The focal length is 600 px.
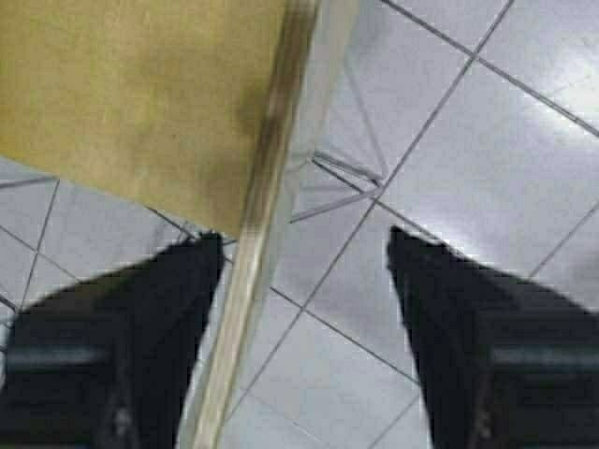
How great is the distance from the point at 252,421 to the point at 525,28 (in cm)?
93.9

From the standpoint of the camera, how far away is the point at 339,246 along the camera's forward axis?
3.335 feet

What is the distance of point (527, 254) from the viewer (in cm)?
91.5

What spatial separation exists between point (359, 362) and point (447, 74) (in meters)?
0.560

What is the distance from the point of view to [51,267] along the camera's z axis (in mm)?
1268

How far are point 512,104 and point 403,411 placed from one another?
2.016ft

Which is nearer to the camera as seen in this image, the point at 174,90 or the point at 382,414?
the point at 174,90

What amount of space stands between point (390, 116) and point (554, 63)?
0.232 metres

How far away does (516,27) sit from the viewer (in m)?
0.785

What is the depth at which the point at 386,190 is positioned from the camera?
0.941m

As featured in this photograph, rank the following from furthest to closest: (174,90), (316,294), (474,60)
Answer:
1. (316,294)
2. (474,60)
3. (174,90)

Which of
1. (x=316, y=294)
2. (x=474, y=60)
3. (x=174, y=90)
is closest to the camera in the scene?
(x=174, y=90)

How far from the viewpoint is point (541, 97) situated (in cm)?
81.4

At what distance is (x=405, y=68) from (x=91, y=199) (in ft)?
2.166

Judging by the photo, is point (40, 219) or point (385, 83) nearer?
point (385, 83)

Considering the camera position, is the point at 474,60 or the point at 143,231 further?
the point at 143,231

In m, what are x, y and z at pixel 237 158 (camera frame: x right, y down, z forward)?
(-0.093, -0.053, 0.636)

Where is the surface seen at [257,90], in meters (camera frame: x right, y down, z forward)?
(-0.068, -0.118, 0.603)

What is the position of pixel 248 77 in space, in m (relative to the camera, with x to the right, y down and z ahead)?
(-0.077, -0.131, 0.603)

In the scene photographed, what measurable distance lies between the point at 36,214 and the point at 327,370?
0.655 meters

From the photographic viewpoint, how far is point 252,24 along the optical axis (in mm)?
587

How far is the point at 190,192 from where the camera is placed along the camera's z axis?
66.3 cm

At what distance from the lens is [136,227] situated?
115.4cm
